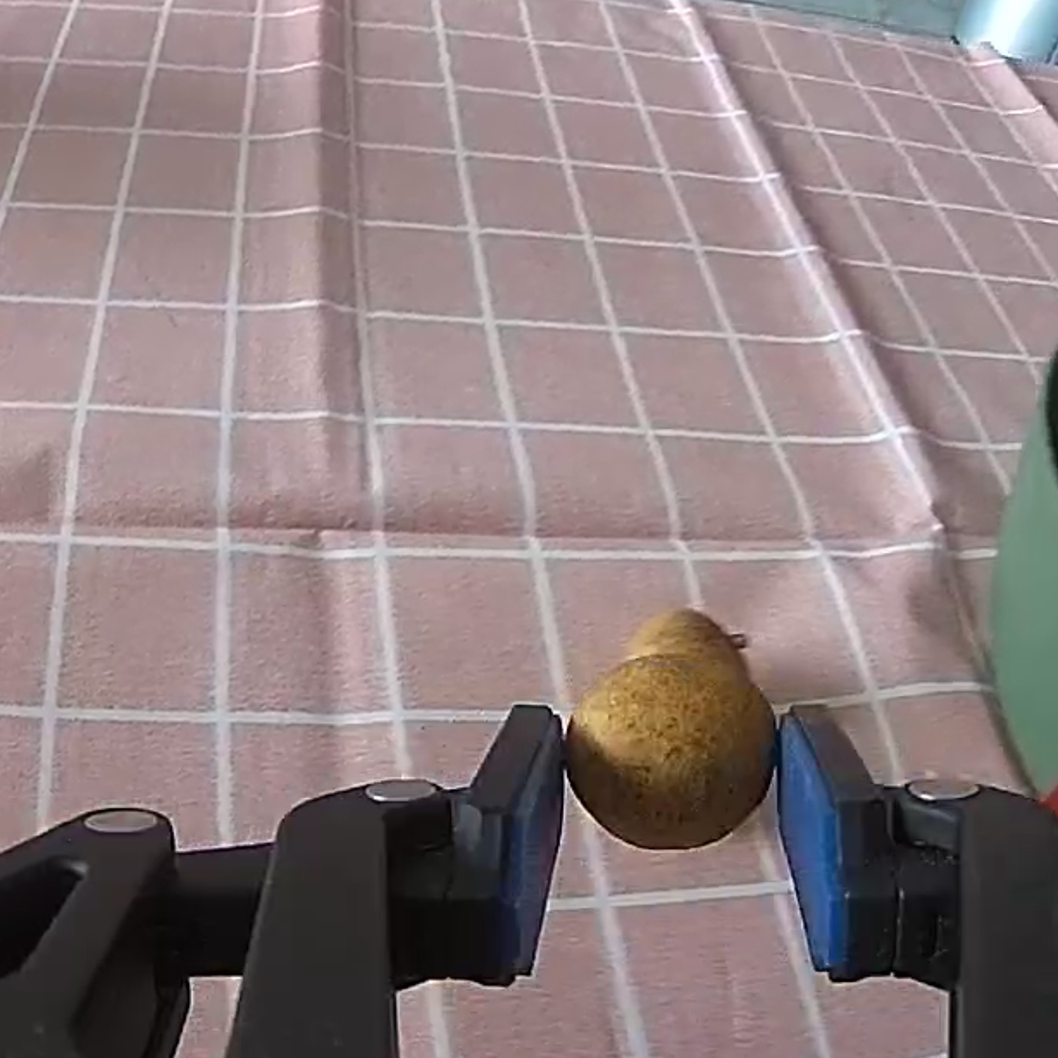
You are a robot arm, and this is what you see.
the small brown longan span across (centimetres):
2.4
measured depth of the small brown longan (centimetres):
14.6
